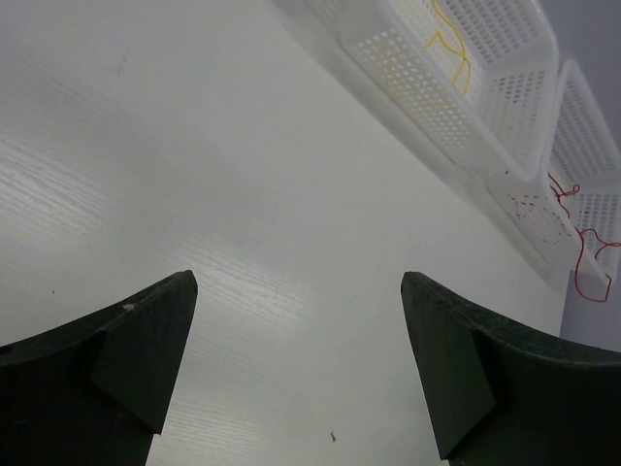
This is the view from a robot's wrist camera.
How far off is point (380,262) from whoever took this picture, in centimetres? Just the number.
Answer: 47
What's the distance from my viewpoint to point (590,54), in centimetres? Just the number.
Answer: 58
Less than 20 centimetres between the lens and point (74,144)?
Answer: no
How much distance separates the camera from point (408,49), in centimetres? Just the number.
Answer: 37
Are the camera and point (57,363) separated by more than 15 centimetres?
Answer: no
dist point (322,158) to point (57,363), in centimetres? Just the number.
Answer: 37
